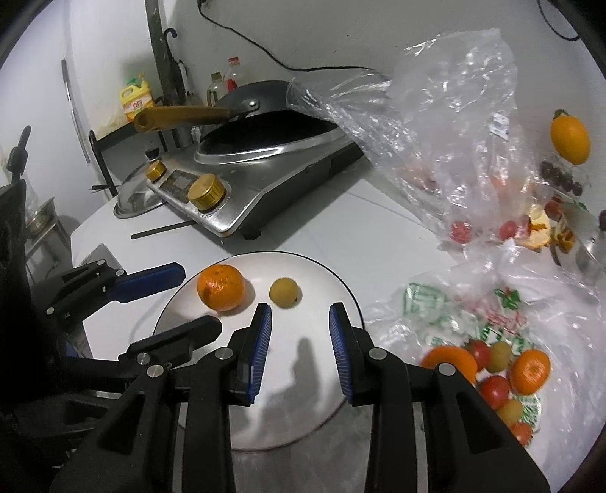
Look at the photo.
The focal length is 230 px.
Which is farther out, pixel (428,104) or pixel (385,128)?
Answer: pixel (385,128)
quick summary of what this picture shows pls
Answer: A black gripper reaches over a white plate holding an orange fruit and a small greenish-brown one, with a portable stove and pan behind it and clear plastic bags with more fruit on the right.
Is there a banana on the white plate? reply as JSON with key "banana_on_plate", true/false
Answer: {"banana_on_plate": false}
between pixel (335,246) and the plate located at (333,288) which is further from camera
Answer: pixel (335,246)
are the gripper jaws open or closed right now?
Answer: open, not holding anything
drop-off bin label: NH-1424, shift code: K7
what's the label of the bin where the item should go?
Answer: The item should go in the bin labelled NH-1424.
